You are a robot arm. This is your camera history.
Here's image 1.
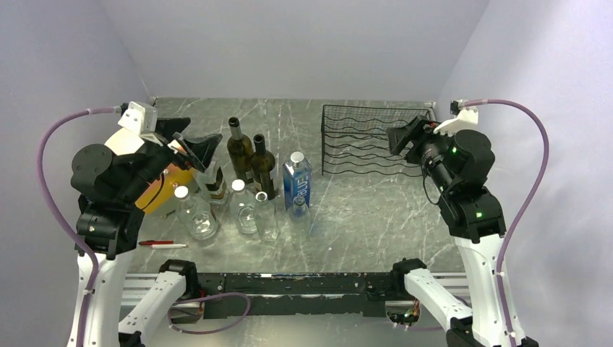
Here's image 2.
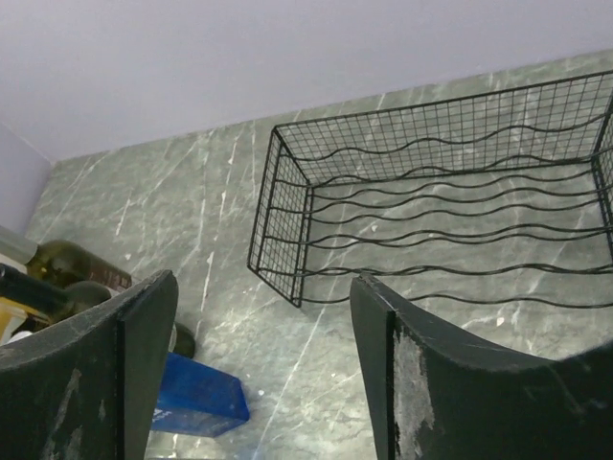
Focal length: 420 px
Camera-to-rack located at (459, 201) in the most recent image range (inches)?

The distance between the camera and the rack located at (459, 201) in the most recent image comes out to 22.2 inches.

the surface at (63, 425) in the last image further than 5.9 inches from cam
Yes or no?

no

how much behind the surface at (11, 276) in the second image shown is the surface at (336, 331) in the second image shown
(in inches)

The offset in depth of the surface at (336, 331) in the second image shown relative to the surface at (11, 276) in the second image shown is 6.7 inches.

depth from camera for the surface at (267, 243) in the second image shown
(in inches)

The camera sees the surface at (267, 243) in the second image shown at a depth of 25.2 inches.

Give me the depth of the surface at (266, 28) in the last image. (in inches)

Relative to the camera, the surface at (266, 28) in the last image sits at a depth of 24.3 inches.

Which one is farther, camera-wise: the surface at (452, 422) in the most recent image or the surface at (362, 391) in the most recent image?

Comparing the surface at (452, 422) in the most recent image with the surface at (362, 391) in the most recent image, the object at greater depth is the surface at (362, 391) in the most recent image.

